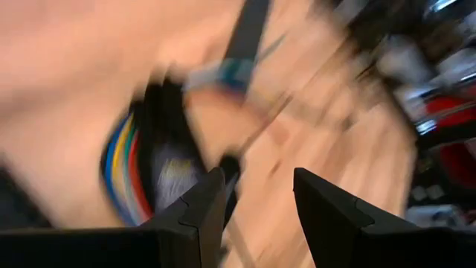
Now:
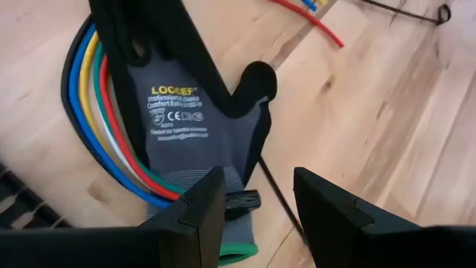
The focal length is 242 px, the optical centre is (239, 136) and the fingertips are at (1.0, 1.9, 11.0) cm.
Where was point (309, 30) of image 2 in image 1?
[262, 132]
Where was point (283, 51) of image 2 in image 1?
[246, 144]
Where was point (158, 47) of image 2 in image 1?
[171, 133]
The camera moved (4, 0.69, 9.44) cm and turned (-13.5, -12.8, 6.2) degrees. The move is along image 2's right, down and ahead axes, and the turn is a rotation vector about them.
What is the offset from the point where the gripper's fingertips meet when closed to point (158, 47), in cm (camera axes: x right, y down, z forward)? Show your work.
In image 1: (171, 133)
Lens distortion: small
With the camera's turn undone = (171, 133) rotated by (13.5, 12.8, -6.2) degrees = (223, 80)
Disparity in x = 223 - 158 = 65 px
Pixels from centre = 223 - 239 = -16 px
Depth = (focal length × move right - pixels from centre × move ahead) / disparity = (242 × 4 - (-16) × 9.44) / 65 = (968 - (-151.04)) / 65 = 1119.04 / 65 = 17.2 cm
Right of the camera = (x - centre x) × depth / focal length = (158 - 239) × 17.2 / 242 = -5.8 cm
Down from the camera = (y - centre y) × depth / focal length = (47 - 136) × 17.2 / 242 = -6.3 cm
Offset = (right, down, depth) - fingertips = (-5.8, -6.3, 17.2) - (1.0, 1.9, 11.0) = (-6.8, -8.2, 6.2) cm
Between the fingers? no
